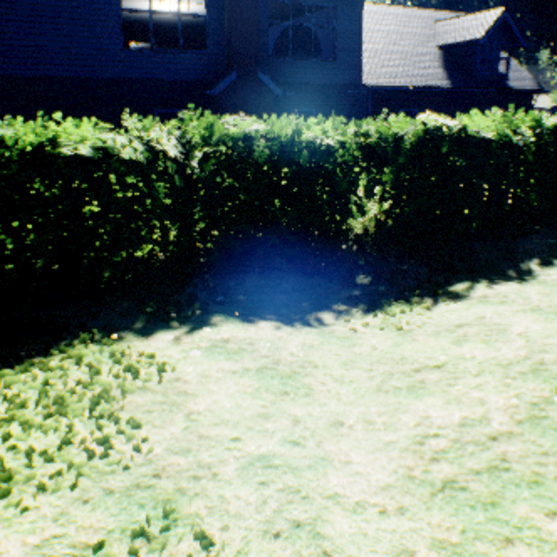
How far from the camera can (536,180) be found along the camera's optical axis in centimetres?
1136

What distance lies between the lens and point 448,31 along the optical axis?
2379 cm

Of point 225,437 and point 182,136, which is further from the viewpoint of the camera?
point 182,136

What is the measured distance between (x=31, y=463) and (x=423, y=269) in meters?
6.90

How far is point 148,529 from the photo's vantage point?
11.5ft

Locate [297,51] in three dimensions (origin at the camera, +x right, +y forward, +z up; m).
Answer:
(1.09, 28.73, 12.93)

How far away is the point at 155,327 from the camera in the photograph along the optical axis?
6.43 meters

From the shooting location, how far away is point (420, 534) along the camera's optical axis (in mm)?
3579

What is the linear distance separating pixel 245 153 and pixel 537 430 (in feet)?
18.2

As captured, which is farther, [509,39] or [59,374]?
[509,39]

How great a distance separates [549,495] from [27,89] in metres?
15.9

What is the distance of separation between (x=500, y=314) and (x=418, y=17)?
23.1 meters

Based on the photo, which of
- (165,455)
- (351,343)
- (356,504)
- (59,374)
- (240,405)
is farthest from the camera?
(351,343)

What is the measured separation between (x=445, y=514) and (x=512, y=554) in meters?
0.44

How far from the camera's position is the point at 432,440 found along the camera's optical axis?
14.9 ft

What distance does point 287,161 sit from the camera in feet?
28.2

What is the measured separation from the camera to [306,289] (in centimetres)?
827

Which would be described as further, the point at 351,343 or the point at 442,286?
the point at 442,286

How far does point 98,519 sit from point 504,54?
25949 millimetres

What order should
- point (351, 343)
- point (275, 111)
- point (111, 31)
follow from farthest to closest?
point (275, 111) > point (111, 31) > point (351, 343)

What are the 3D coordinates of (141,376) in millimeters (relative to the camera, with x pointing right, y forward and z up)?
(-1259, 5196, -860)

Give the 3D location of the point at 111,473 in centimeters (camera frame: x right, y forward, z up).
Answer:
(-115, 399, -130)

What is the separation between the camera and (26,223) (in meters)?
7.05
